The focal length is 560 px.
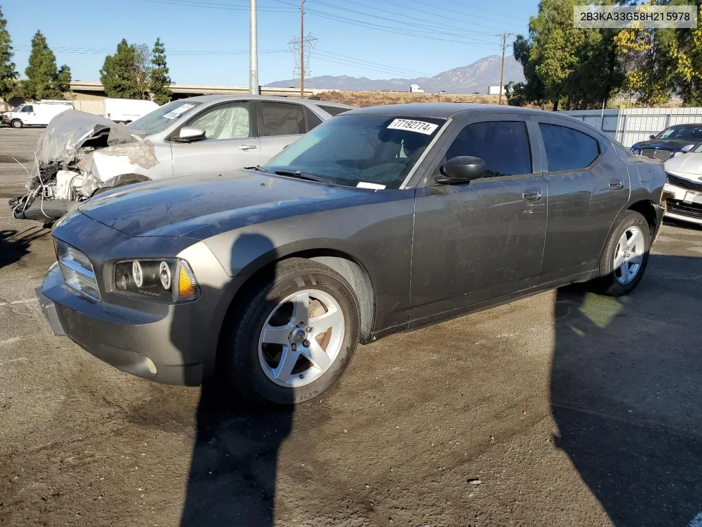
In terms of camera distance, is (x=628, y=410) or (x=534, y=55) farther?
(x=534, y=55)

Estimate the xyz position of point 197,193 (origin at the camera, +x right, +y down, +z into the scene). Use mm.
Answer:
(-926, -422, 3357)

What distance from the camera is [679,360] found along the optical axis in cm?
389

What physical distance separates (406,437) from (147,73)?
63.1 metres

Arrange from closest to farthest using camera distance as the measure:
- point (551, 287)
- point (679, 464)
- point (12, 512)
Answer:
1. point (12, 512)
2. point (679, 464)
3. point (551, 287)

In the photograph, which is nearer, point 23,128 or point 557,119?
point 557,119

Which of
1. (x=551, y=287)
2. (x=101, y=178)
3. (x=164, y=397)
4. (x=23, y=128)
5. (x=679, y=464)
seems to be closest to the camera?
(x=679, y=464)

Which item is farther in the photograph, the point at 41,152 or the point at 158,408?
the point at 41,152

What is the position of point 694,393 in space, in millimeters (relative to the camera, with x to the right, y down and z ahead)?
(2111, 798, 3420)

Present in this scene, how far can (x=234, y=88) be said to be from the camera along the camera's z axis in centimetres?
7300

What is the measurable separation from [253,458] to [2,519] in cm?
102

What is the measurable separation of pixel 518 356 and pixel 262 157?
459 cm

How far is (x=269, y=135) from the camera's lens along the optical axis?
24.6 feet

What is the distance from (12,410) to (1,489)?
73 centimetres

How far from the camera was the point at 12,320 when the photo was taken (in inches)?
167

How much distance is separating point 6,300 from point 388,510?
13.0 feet

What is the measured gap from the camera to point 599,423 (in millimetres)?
3049

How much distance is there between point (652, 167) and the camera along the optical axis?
5199 mm

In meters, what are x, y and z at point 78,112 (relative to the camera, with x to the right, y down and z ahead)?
(-3.74, -2.07, 7.63)

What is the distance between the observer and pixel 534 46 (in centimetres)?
4644

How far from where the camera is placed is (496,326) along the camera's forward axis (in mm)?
4457

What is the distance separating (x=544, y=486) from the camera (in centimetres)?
249

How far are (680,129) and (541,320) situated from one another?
11933 millimetres
